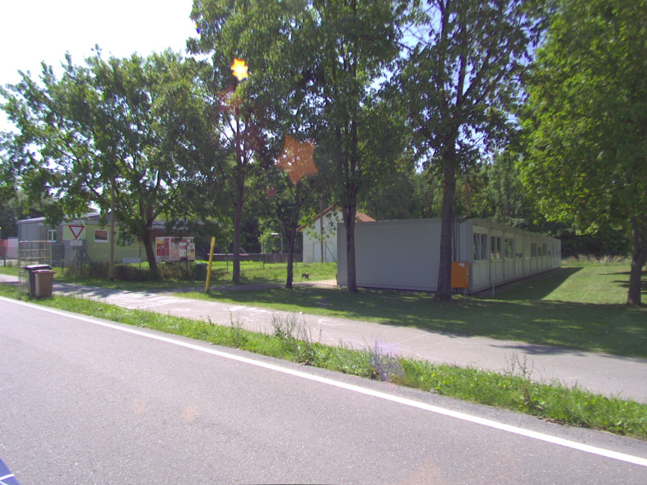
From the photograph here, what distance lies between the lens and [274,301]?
39.2 feet

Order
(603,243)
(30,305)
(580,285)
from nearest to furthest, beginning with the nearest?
(30,305), (580,285), (603,243)

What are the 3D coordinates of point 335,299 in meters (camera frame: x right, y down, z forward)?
(0.39, 1.81, 13.31)

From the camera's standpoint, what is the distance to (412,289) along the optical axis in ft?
56.1

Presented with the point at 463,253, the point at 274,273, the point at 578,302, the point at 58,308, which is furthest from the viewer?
the point at 274,273

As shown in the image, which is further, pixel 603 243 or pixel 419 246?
pixel 603 243

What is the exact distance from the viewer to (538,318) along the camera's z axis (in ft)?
31.5

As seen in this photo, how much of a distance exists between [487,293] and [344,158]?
27.2 ft

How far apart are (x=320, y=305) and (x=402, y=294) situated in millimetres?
5897

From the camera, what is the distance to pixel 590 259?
54751mm

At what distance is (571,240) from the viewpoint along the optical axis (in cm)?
5494

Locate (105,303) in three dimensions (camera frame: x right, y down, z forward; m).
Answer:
(-6.35, 1.72, 11.31)

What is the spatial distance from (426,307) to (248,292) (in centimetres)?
669

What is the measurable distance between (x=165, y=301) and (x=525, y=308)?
33.6 ft

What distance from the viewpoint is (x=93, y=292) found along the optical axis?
14302 mm

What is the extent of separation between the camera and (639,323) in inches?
355

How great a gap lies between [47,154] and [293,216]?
50.2ft

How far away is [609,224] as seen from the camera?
27.4 m

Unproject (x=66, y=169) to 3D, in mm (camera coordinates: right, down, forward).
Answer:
(-15973, -4403, 23897)

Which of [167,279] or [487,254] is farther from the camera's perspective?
[167,279]

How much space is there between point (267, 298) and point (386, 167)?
583 centimetres

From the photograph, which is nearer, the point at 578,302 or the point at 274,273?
the point at 578,302

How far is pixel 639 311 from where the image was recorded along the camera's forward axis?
11.5 metres
